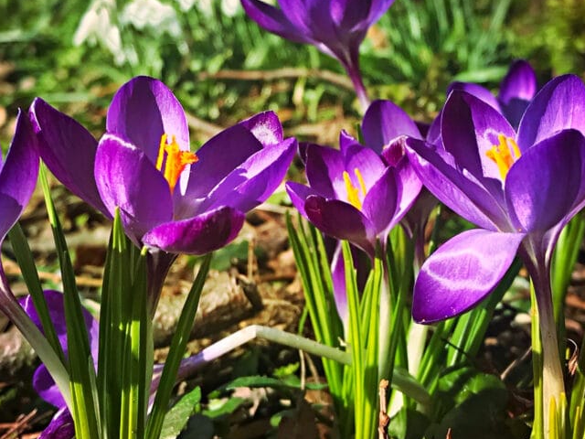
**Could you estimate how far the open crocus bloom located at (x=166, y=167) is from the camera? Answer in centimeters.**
26.1

